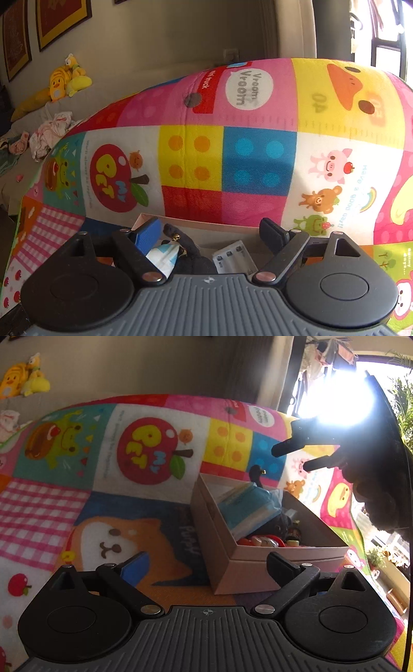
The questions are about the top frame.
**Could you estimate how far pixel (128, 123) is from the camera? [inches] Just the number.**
12.2

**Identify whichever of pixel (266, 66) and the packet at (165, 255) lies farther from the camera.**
pixel (266, 66)

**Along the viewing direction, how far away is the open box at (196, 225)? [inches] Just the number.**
9.9

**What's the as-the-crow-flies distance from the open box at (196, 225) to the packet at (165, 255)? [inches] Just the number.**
3.1

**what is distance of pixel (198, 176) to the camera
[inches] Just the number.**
11.3

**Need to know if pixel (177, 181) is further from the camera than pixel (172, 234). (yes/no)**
yes

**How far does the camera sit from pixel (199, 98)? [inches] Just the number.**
10.9

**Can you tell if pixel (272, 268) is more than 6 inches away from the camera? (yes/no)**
no

